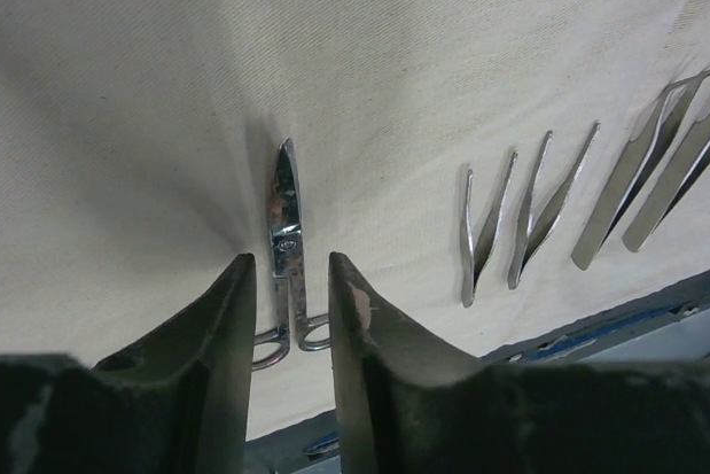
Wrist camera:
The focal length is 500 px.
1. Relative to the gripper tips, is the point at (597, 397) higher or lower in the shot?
lower
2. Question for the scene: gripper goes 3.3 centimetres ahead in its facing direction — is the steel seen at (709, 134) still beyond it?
yes
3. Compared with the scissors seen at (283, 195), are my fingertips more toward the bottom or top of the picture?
bottom
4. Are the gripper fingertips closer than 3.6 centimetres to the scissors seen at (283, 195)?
yes
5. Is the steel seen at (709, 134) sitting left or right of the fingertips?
right
